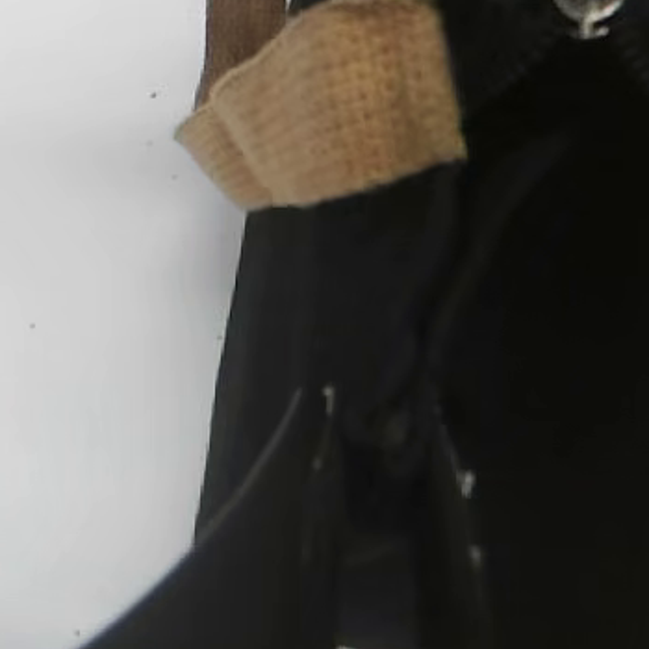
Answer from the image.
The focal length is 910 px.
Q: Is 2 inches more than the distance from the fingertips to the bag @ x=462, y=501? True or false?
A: true
